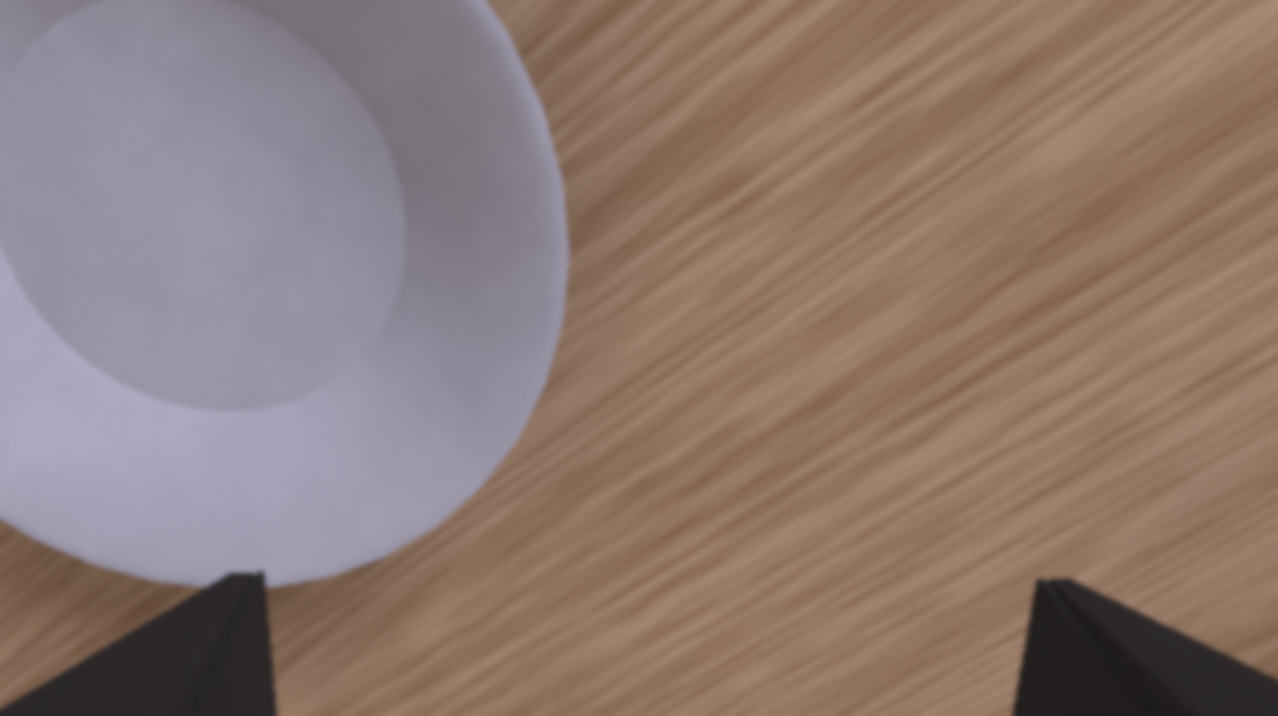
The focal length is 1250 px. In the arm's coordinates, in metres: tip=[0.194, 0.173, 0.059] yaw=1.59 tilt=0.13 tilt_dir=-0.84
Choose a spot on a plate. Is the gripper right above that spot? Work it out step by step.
Plate: at (165, 182)
Spot straight below the gripper: (667, 233)
Gap right in the image ~ -0.096 m
Gap up in the image ~ 0.008 m
Image right, in the arm's axes = (cos(yaw), sin(yaw)) = (cos(1.59), sin(1.59)) = (-0.019, 1.000)
Image up, in the arm's axes = (-sin(yaw), cos(yaw)) = (-1.000, -0.019)
Move = gap right * image right + gap up * image up = -0.096 * (-0.019, 1.000) + 0.008 * (-1.000, -0.019) = (-0.006, -0.096) m
New position = tip + move = (0.194, 0.173) + (-0.006, -0.096) = (0.188, 0.077) m
Length of the move = sqrt((-0.006)**2 + (-0.096)**2) = 0.096 m
Lined up (within 0.02 m)? 0.096 >= 0.02, so no
